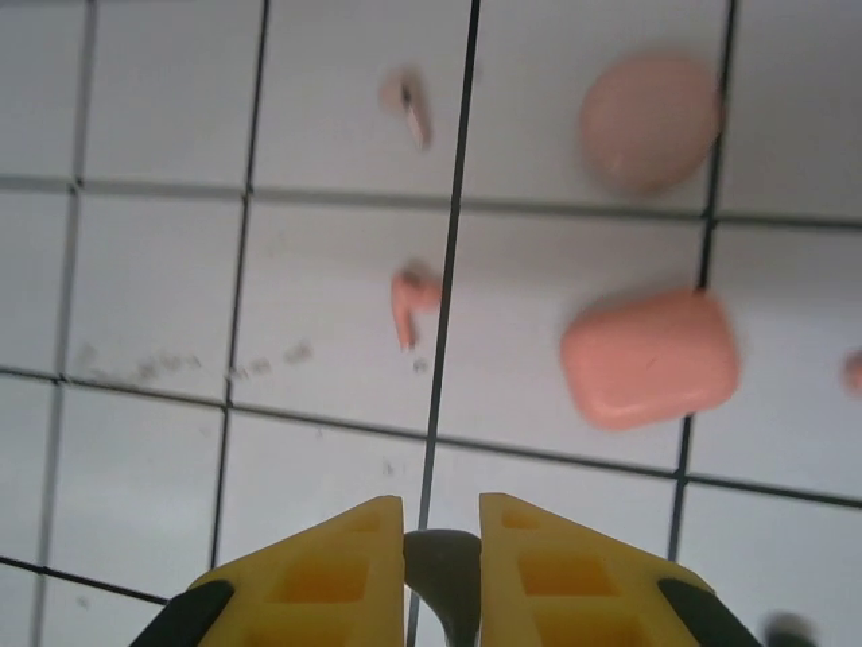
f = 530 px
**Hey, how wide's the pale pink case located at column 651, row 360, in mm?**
59

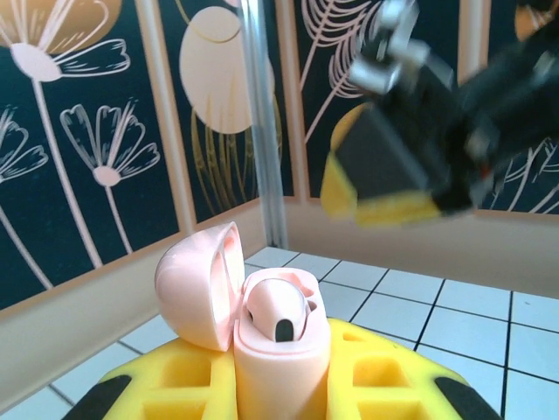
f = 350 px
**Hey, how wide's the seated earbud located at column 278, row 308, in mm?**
13

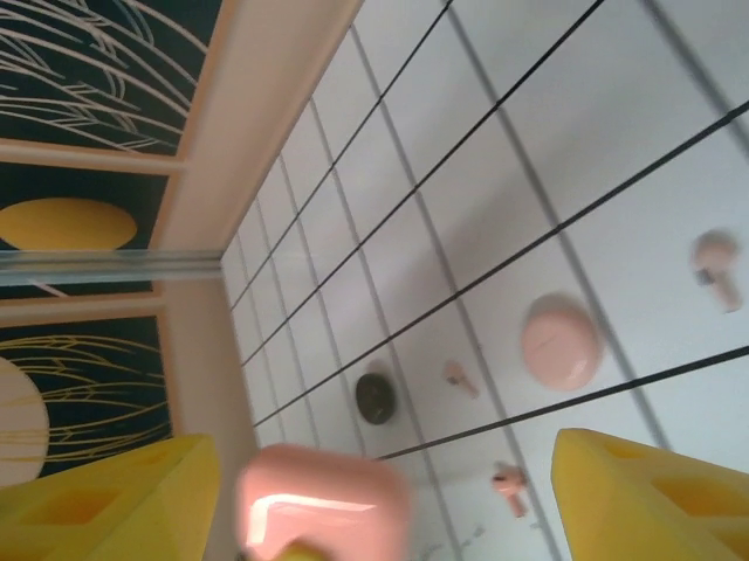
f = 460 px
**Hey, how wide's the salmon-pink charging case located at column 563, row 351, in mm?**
45

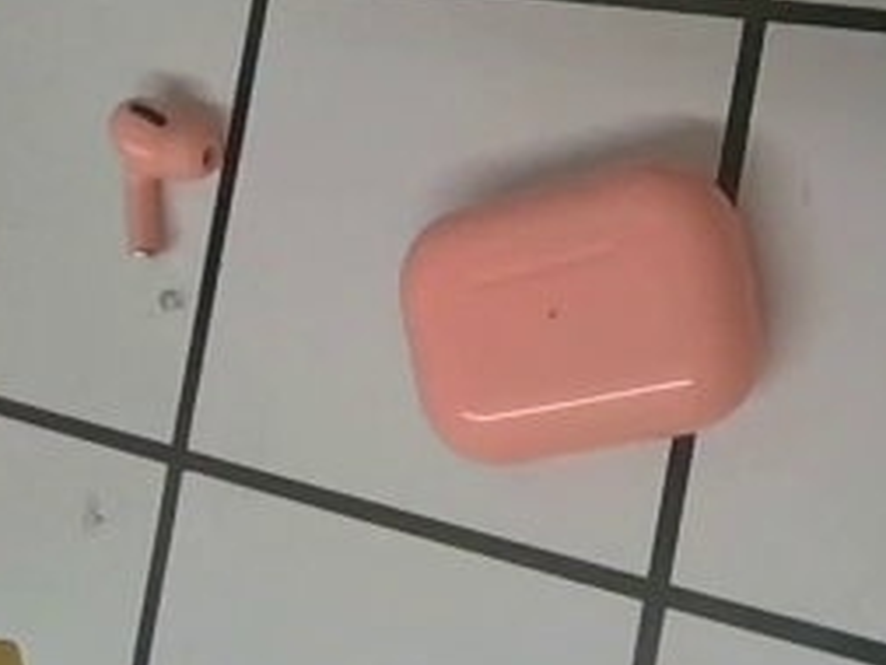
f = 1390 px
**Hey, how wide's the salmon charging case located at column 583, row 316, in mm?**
58

